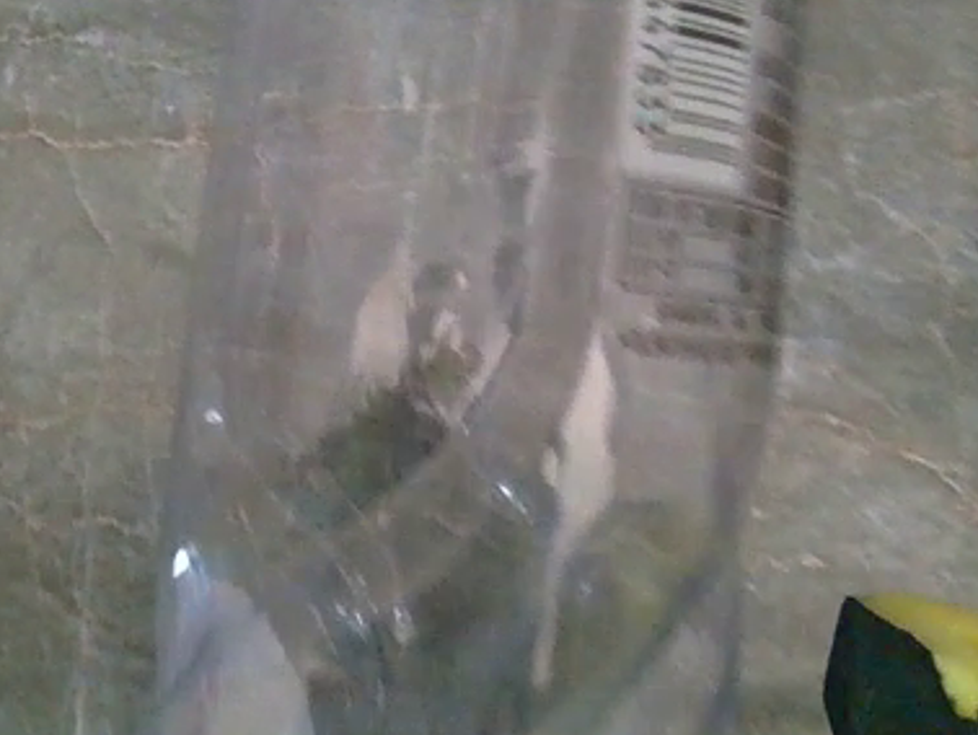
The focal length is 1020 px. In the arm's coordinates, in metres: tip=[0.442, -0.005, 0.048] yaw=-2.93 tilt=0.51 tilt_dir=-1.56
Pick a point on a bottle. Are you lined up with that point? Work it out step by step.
Bottle: at (477, 386)
Where the gripper would land: (363, 566)
Error right in the image ≈ 0.015 m
Error up in the image ≈ 0.021 m
Image right, in the arm's axes = (cos(yaw), sin(yaw)) = (cos(-2.93), sin(-2.93)) = (-0.978, -0.210)
Image up, in the arm's axes = (-sin(yaw), cos(yaw)) = (0.210, -0.978)
Move = error right × image right + error up × image up = 0.015 × (-0.978, -0.210) + 0.021 × (0.210, -0.978) = (-0.010, -0.024) m
Target = tip + move = (0.442, -0.005) + (-0.010, -0.024) = (0.432, -0.029) m
Length of the move = √((-0.010)² + (-0.024)²) = 0.026 m
Lined up (within 0.02 m)? 0.026 ≥ 0.02, so no
